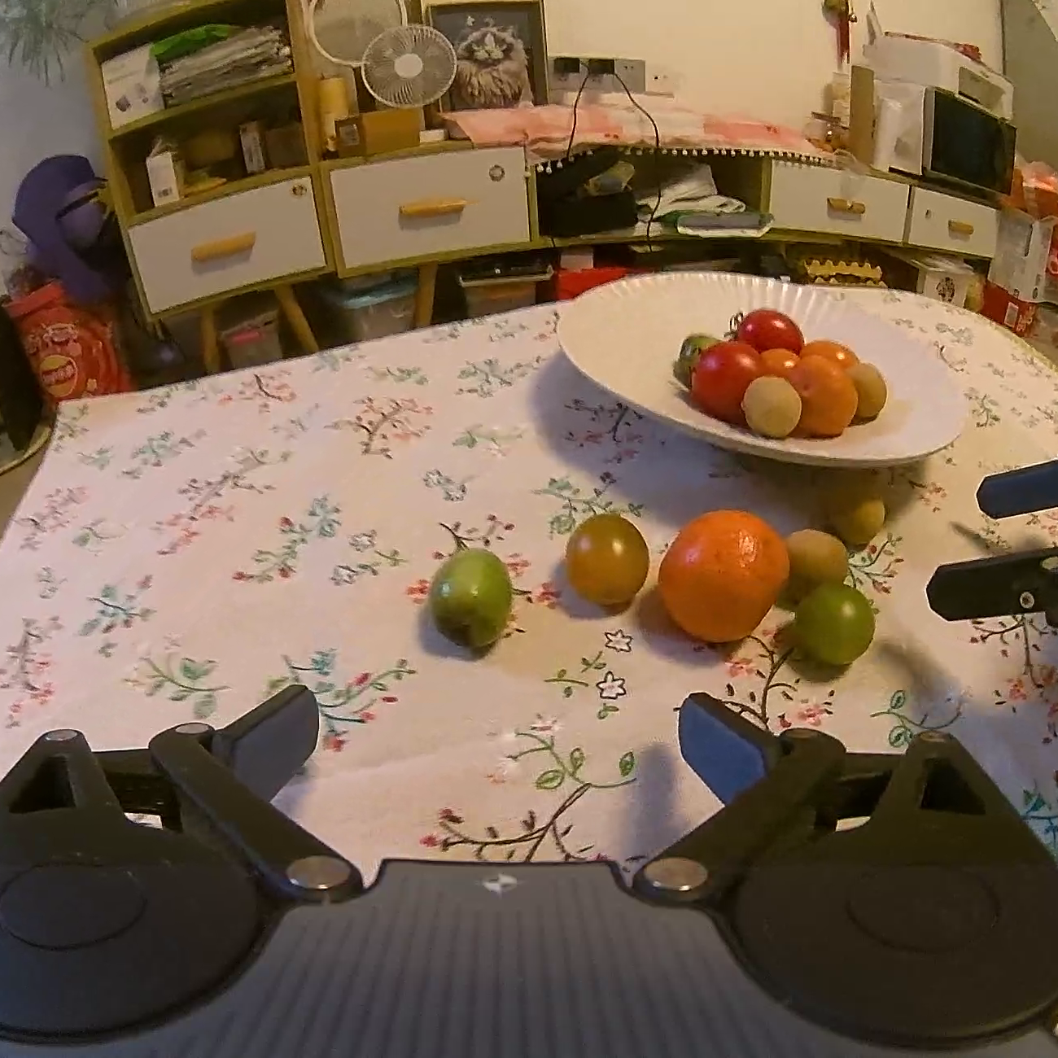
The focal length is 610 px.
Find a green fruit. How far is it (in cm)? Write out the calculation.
Location: (474, 585)
Edges: (458, 643), (483, 549)
Apparent size = √((483 − 458)² + (643 − 549)²) = 97 px
True size ≈ 3.1 cm
Distance from the camera = focal length × true size / apparent size = 610 × 3.1 / 97 = 19.5 cm
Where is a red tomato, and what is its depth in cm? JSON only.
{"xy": [762, 328], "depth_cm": 28.5}
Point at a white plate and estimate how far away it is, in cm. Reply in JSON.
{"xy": [622, 332], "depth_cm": 30.5}
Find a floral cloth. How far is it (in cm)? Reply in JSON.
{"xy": [216, 541], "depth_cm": 24.0}
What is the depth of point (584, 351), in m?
0.270
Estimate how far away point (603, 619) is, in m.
0.200
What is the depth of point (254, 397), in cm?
33.9
